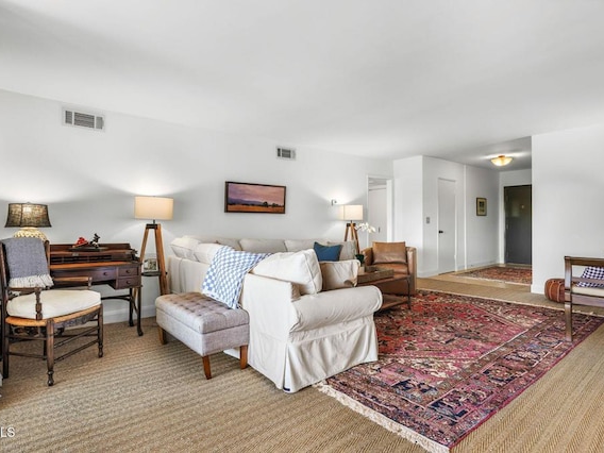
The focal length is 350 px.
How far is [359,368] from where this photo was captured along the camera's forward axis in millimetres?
2478

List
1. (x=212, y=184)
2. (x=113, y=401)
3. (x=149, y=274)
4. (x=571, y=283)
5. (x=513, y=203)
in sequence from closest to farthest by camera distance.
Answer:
(x=113, y=401) < (x=571, y=283) < (x=149, y=274) < (x=212, y=184) < (x=513, y=203)

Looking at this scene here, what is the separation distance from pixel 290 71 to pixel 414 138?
2.90 meters

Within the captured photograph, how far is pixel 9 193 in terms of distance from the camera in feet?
11.3

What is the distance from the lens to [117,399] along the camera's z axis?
84.3 inches

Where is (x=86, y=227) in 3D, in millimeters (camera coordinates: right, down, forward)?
(-2328, 5, 3853)

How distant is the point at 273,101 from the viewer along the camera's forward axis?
3644 mm

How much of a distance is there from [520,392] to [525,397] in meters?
0.05

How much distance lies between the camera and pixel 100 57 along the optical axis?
271cm

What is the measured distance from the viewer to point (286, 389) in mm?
2173

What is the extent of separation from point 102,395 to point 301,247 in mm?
3111

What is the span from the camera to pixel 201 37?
240 cm

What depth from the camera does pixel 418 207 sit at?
6633 mm

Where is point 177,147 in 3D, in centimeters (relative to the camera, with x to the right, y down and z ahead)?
(-157, -100, 446)

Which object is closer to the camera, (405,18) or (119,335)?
(405,18)

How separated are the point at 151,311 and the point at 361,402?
312 cm

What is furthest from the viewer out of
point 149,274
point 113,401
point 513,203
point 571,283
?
point 513,203

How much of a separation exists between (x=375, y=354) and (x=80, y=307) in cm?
220

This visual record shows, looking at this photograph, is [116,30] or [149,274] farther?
[149,274]

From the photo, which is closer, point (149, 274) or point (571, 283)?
point (571, 283)

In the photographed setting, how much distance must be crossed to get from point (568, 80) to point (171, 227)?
4.41 m

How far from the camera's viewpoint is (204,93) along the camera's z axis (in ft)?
11.2

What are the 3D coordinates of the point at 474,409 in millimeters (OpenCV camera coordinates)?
(963, 1021, 1935)
